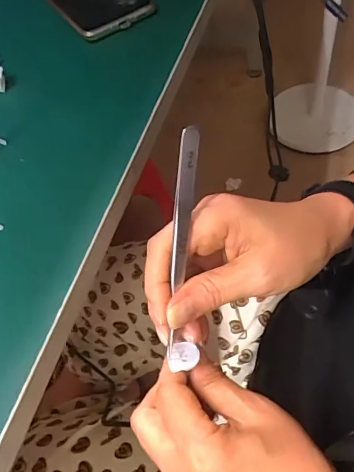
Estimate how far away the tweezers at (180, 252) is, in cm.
23.2
